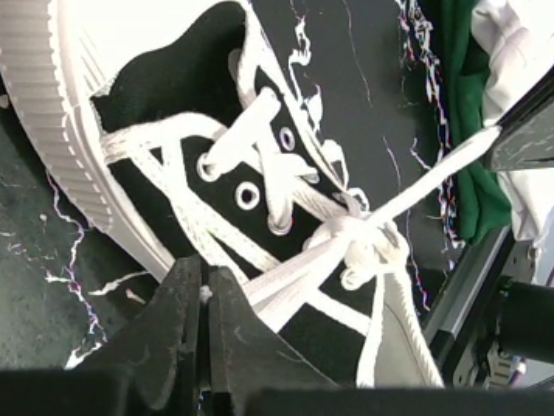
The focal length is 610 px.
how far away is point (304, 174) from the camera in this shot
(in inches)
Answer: 8.2
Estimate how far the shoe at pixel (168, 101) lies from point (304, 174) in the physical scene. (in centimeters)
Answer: 5.5
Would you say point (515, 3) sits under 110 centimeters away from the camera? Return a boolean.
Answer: True
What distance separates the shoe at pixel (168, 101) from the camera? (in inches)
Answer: 7.1
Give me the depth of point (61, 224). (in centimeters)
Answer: 20.0
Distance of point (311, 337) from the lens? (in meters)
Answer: 0.202
